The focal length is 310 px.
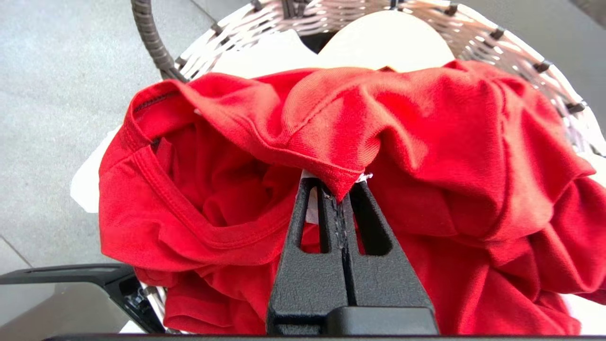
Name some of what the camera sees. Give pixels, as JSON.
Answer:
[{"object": "red garment", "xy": [426, 118]}]

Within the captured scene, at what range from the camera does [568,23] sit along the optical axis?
356 mm

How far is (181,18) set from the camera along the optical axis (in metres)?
0.629

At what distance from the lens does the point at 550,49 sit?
0.396 m

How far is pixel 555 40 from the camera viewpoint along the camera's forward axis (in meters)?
0.382

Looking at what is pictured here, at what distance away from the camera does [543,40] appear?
0.394 m

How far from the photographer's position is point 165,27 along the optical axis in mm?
632
